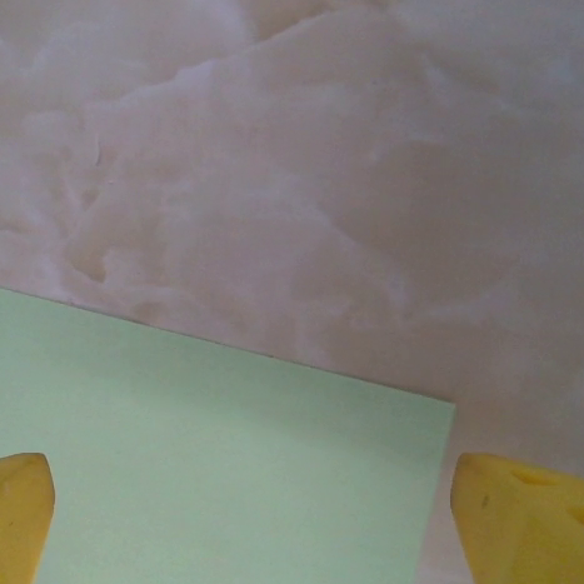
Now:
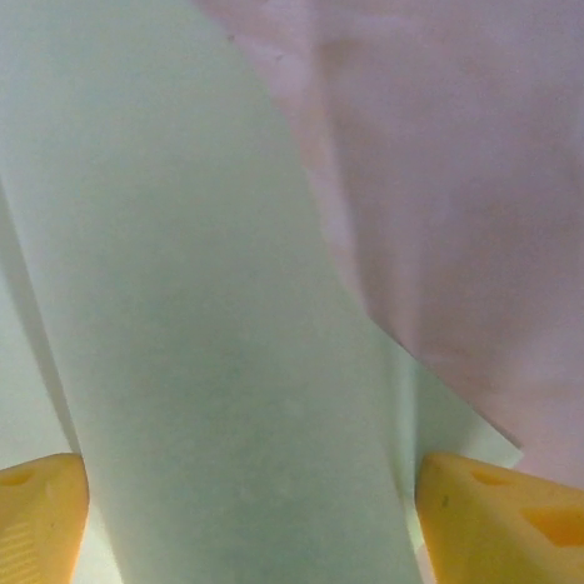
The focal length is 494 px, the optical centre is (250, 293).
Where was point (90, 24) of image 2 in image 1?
[3, 302]
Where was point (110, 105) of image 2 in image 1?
[18, 350]
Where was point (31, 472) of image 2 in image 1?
on the gripper
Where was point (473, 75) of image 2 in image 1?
[228, 319]
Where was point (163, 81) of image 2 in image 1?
[47, 334]
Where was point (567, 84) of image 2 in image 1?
[285, 321]
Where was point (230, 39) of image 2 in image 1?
[84, 305]
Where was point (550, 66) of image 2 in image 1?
[273, 311]
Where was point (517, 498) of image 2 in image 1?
on the gripper
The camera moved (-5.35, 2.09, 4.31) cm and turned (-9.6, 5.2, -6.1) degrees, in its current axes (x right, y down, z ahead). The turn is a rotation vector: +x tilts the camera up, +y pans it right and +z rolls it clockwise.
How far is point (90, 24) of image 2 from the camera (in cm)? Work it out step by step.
In image 1: (3, 302)
Lens distortion: small
Without the rotation = (3, 302) rotated by (9.6, -5.2, 6.1) degrees = (-55, 186)
Disparity in y = 186 − 24 = 162 px
Pixels from centre = 186 − 293 = -107 px
Depth = (focal length × move down − pixels from centre × move ahead) / disparity = (494 × 2.09 − (-107) × 4.31) / 162 = (1032.46 − (-461.17)) / 162 = 1493.63 / 162 = 9.2 cm
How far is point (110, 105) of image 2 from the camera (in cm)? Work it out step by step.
In image 1: (18, 350)
Lens distortion: small
Without the rotation = (18, 350) rotated by (9.6, -5.2, 6.1) degrees = (-40, 239)
Disparity in x = -40 − 110 = -150 px
Pixels from centre = -40 − 250 = -290 px
Depth = (focal length × move right − pixels from centre × move ahead) / disparity = (494 × (-5.35) − (-290) × 4.31) / (-150) = (-2642.9 − (-1249.9)) / (-150) = -1393 / (-150) = 9.3 cm
